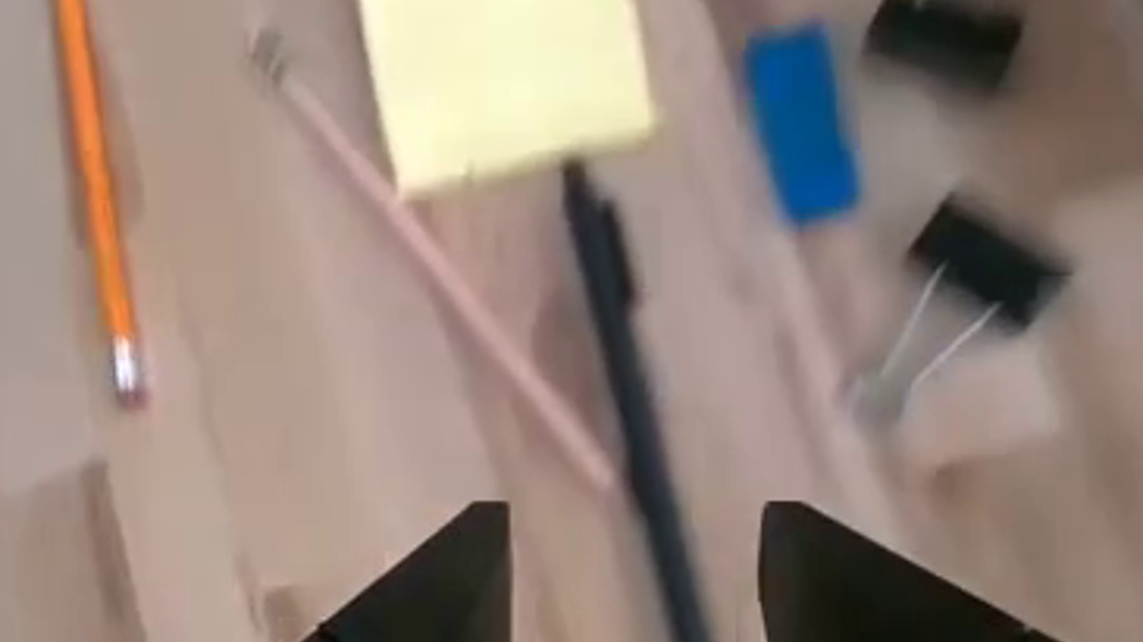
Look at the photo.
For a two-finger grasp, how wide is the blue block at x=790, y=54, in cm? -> I'd say 2.0 centimeters.
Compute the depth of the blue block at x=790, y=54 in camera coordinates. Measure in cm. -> That's 25.4 centimeters.
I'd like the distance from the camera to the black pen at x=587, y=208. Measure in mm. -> About 268 millimeters from the camera.
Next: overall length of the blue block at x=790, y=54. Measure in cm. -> Probably 4.8 centimeters.
